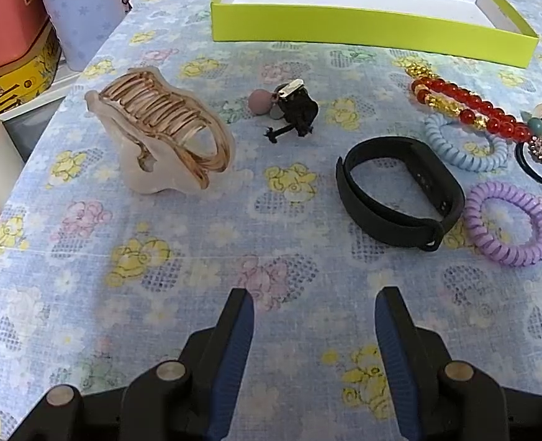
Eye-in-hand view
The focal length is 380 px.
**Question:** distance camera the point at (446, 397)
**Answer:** About 2.7in

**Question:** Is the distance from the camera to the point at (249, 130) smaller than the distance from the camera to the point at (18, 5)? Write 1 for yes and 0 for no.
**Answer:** 1

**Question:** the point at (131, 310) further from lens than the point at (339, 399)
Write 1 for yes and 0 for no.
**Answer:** 1

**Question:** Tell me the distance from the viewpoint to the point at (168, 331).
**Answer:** About 5.8in

